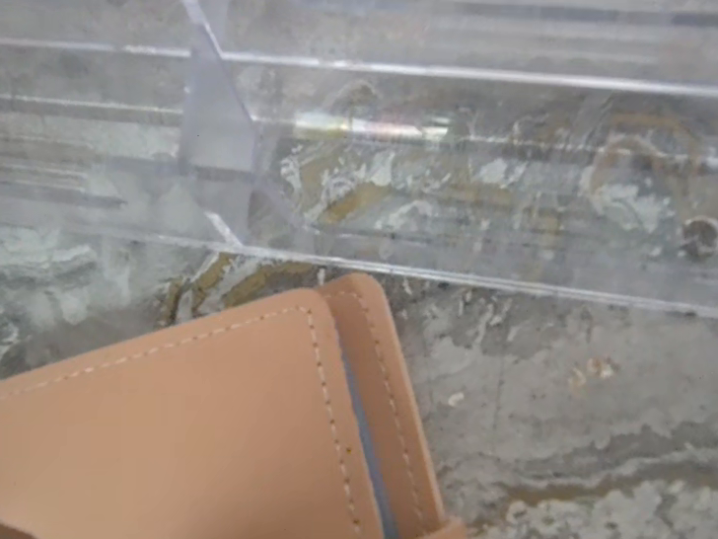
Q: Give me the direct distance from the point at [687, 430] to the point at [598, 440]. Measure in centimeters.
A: About 1.5 centimeters
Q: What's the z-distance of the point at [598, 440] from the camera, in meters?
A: About 0.115 meters
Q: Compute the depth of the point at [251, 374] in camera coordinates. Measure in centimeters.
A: About 11.0 centimeters
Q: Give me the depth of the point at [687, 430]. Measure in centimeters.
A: About 11.3 centimeters
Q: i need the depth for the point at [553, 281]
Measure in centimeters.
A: About 12.0 centimeters
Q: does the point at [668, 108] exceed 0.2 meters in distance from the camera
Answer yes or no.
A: No
